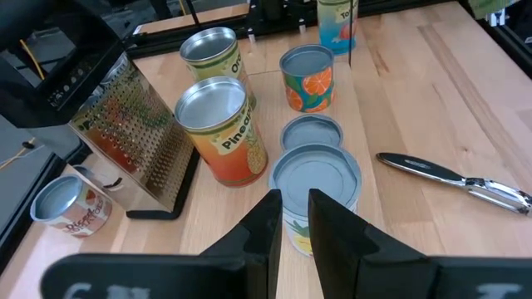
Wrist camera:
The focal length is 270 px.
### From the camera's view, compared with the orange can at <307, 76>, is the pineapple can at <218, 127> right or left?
left

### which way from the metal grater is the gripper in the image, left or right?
right

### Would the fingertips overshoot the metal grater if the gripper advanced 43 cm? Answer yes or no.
Yes.

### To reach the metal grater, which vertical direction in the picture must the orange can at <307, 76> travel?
down

